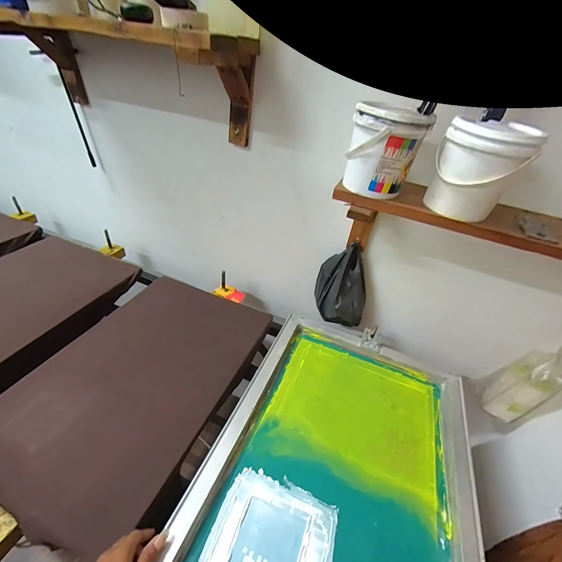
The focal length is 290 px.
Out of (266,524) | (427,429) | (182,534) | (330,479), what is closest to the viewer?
(182,534)

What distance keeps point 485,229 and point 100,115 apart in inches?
46.14

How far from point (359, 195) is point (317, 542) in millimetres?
591

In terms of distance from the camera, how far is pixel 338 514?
468 millimetres

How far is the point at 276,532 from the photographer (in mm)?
433

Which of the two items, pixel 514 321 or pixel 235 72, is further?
pixel 514 321

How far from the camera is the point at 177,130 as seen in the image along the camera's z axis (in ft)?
3.432

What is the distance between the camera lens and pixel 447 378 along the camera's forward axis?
28.25 inches

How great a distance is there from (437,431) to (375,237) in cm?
47.8

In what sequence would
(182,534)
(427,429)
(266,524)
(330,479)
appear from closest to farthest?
1. (182,534)
2. (266,524)
3. (330,479)
4. (427,429)

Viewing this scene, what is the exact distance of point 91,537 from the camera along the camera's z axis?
0.438m

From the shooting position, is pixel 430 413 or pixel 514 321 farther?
pixel 514 321

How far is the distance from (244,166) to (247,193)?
87 mm

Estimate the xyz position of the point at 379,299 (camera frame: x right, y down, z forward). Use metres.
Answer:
(0.294, 0.059, 0.868)

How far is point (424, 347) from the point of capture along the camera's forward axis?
894 millimetres

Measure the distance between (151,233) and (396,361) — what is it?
1.051 m

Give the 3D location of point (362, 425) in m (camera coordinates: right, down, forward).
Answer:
(0.179, 0.317, 0.610)

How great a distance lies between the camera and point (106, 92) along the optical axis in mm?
966

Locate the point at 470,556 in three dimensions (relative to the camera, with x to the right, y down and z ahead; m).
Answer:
(0.295, 0.429, 0.424)

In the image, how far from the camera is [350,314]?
31.57 inches

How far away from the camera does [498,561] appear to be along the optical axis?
64.5 cm

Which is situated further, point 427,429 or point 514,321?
point 514,321

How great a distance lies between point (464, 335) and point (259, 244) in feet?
2.370
